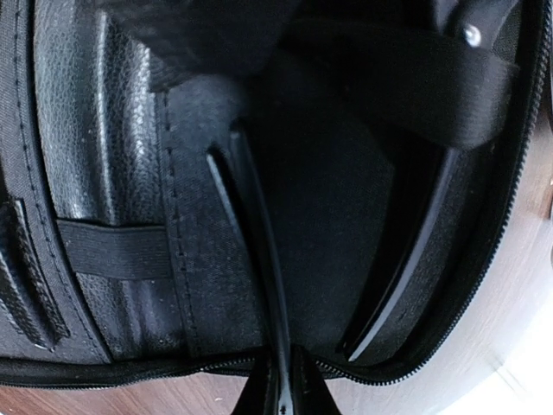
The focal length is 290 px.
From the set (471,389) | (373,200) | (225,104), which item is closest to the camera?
(225,104)

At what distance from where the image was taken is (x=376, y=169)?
0.255 ft

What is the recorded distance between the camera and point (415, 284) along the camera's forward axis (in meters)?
0.10

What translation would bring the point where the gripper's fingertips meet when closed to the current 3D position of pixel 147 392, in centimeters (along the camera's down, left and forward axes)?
(3.7, 6.7, 2.1)

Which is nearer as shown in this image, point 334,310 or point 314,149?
point 314,149

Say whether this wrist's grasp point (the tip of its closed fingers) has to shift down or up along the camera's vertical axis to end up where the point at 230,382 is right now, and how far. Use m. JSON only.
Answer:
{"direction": "down", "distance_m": 0.033}

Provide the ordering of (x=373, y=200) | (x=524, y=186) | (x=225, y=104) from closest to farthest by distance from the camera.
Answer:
(x=225, y=104) < (x=373, y=200) < (x=524, y=186)

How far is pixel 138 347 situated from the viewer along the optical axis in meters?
0.09

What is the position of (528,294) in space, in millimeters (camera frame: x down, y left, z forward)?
(107, -300, 256)

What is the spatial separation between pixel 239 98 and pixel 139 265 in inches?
1.97

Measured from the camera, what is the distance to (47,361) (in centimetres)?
7.9

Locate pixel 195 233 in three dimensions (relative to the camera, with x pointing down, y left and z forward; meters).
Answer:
(0.007, 0.022, 0.072)

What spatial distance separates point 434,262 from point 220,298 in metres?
0.07

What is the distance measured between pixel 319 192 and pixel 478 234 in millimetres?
67

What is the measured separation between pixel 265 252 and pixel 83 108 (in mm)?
59

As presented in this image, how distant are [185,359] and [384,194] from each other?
89mm

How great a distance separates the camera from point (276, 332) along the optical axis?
0.298 feet

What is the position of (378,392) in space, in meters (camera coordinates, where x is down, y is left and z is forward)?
(0.155, -0.082, 0.201)

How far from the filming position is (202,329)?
0.287 feet

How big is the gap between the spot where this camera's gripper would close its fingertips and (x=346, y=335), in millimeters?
26

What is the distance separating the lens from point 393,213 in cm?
8.3

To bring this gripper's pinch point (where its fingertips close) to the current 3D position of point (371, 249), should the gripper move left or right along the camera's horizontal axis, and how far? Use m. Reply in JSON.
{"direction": "right", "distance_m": 0.027}

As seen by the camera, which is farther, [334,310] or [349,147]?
[334,310]

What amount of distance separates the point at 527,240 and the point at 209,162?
245 mm

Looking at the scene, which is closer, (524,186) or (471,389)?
(524,186)

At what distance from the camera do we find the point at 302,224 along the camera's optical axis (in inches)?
3.12

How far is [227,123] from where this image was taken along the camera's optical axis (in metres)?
0.06
